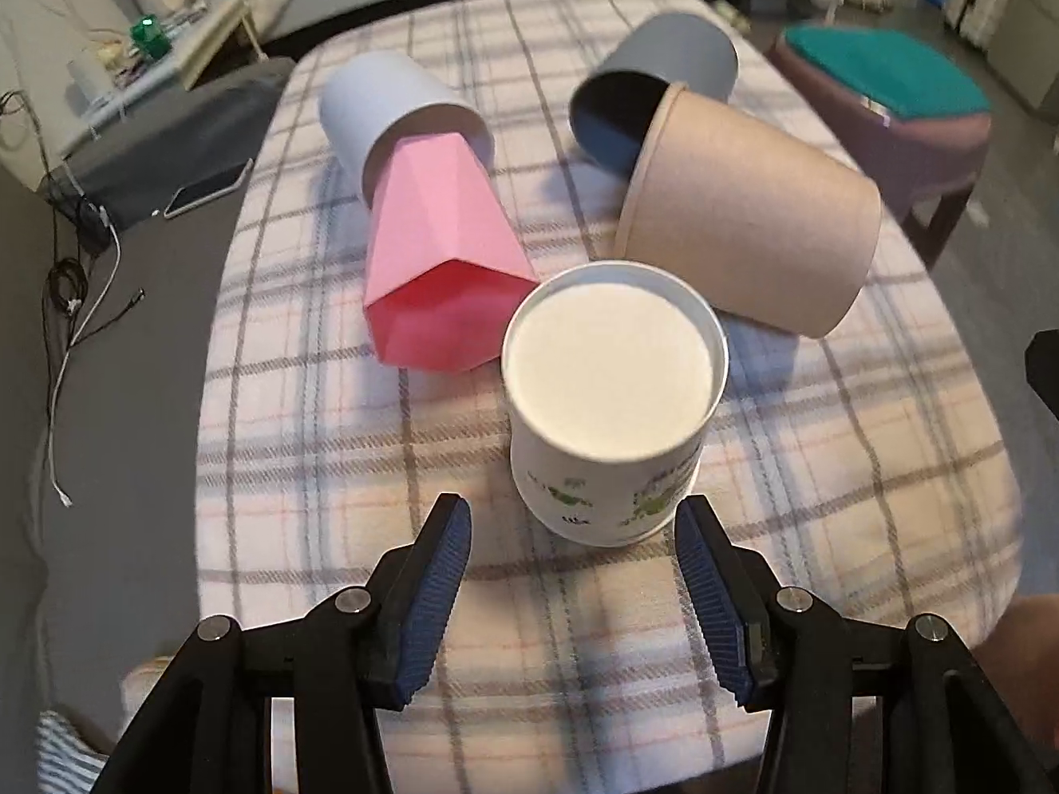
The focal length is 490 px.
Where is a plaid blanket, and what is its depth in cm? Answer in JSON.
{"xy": [867, 474], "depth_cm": 17.7}
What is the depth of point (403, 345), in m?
0.182
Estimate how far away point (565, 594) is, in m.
0.165
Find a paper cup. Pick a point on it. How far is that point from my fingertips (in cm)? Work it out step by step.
Where the fingertips would meet: pixel (570, 511), depth ≈ 13.1 cm
Paper cup: pixel (612, 404), depth ≈ 10.9 cm
Ahead = object depth - fingertip depth = 10.9 - 13.1 = -2.2 cm
Right of the fingertips ≈ 0.9 cm
Down from the fingertips ≈ -3.0 cm
Straight-line distance = √(ahead² + right² + down²) = √((-2.2)² + 0.9² + (-3.0)²) = 3.8 cm
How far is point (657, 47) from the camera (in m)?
0.199
